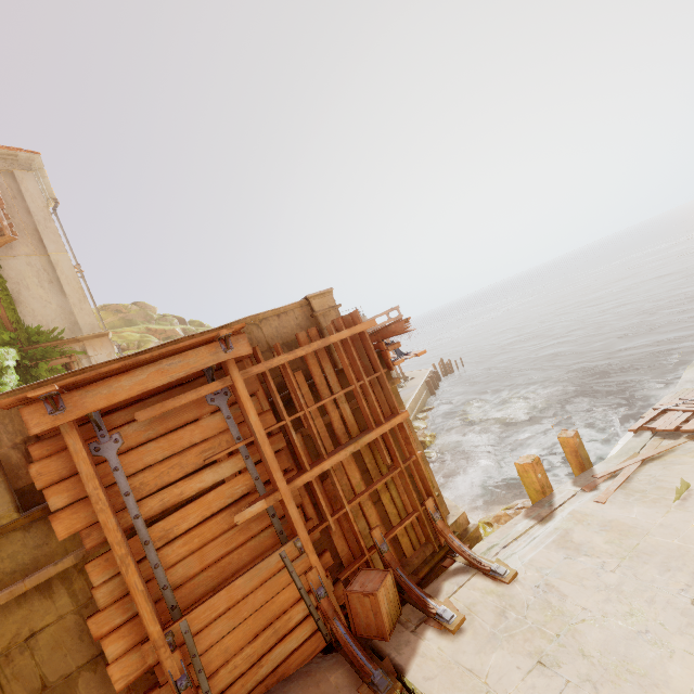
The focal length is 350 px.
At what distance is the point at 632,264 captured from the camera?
71.4 m

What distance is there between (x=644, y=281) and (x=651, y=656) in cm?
5718

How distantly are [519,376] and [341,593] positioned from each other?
26.1 meters

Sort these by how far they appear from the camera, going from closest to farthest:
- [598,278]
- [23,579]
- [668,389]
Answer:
1. [23,579]
2. [668,389]
3. [598,278]

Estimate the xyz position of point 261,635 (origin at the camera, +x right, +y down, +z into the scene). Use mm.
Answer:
(-1144, 3884, 4664)

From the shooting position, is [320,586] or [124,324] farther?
[124,324]

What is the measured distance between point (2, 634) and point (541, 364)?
31.5m

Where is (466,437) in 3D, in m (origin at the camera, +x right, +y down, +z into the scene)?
(6.40, 4.84, 18.53)

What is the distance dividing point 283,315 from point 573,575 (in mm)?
6172

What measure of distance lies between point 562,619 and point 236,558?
442 centimetres

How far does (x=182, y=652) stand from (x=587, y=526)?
22.1 feet

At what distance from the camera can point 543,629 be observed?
443 centimetres

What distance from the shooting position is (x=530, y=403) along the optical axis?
65.8 ft

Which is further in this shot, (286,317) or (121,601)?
(286,317)

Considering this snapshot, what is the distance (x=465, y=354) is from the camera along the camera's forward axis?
48.5 metres

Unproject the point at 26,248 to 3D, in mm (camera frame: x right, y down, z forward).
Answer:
(-13339, -4085, 14445)

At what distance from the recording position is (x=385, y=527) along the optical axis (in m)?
6.37

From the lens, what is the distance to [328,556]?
559 cm

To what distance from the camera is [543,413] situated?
58.2ft

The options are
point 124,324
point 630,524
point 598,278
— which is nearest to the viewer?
point 630,524

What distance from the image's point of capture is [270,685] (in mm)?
4598

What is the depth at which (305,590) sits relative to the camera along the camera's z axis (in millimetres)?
5035
